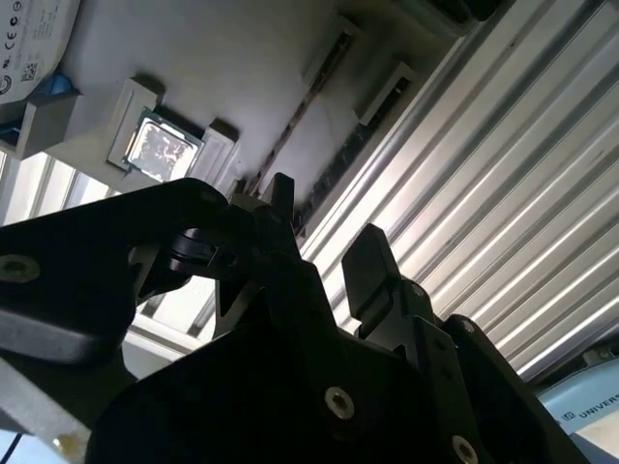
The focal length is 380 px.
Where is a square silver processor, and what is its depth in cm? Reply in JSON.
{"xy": [160, 149], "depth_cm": 21.6}
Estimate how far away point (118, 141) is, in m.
0.217
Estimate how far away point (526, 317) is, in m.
0.301
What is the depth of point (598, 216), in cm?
25.6
